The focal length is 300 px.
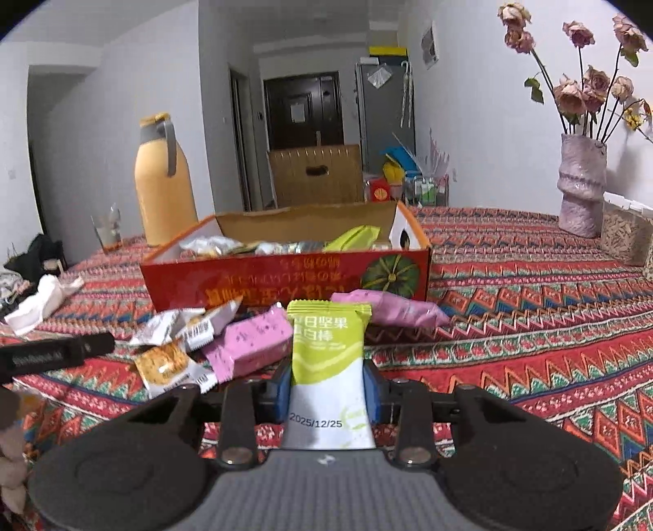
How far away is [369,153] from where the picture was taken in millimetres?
2809

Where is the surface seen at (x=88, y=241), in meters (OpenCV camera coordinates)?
(-2.974, -0.660, 2.868)

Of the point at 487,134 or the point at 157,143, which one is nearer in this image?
the point at 157,143

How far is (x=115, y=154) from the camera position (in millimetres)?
2389

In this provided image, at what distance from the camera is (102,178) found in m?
2.50

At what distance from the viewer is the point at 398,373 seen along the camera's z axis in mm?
231

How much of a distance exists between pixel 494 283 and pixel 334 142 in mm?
4678

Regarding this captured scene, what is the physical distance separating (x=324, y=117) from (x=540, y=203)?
4.19m

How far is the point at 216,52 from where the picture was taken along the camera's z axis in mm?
2290

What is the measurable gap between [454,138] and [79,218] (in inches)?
157.74

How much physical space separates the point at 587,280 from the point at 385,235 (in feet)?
1.14

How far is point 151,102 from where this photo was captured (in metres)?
2.15

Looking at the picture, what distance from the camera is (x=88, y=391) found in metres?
0.22

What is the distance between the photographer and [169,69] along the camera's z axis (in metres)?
2.01

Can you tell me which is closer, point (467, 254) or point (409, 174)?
point (467, 254)

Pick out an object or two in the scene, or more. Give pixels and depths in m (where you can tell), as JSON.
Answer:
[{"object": "woven basket", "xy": [624, 241]}, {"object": "red snack box", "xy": [285, 281], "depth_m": 0.301}, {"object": "green-and-white snack bar", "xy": [328, 355], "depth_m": 0.128}]

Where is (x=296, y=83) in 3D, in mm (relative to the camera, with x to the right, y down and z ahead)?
(-488, -3291, 3895)

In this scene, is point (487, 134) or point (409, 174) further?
point (409, 174)
